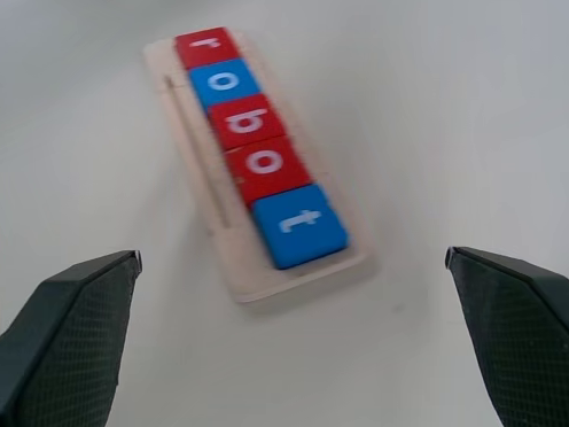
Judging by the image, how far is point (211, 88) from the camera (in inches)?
9.81

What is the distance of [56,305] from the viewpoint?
6.7 cm

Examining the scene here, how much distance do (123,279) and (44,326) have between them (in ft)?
0.09

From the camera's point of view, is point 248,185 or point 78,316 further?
point 248,185

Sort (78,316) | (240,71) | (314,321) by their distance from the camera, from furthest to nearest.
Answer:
(240,71), (314,321), (78,316)

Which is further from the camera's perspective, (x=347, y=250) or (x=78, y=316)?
(x=347, y=250)

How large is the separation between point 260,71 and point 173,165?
7.9cm

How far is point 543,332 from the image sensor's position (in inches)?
2.75

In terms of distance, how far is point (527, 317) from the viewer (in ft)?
0.24

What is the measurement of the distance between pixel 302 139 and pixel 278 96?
0.04 m

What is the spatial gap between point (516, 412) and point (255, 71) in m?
0.23

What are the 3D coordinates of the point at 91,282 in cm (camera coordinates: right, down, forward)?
(-3.2, 1.2, 7.5)

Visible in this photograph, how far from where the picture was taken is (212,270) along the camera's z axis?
7.62 inches

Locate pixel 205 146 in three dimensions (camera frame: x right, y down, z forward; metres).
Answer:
(-0.040, -0.034, 0.232)

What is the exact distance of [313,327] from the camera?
6.98 inches

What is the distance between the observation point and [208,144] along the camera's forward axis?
233 mm

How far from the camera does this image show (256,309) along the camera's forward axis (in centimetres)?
18.3

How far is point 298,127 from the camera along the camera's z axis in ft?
0.77

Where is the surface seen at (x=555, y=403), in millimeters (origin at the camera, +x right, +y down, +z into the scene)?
(40, 28, 67)

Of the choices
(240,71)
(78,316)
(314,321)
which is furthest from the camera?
(240,71)

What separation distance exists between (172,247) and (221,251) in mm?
23

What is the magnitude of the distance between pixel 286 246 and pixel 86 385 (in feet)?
0.42
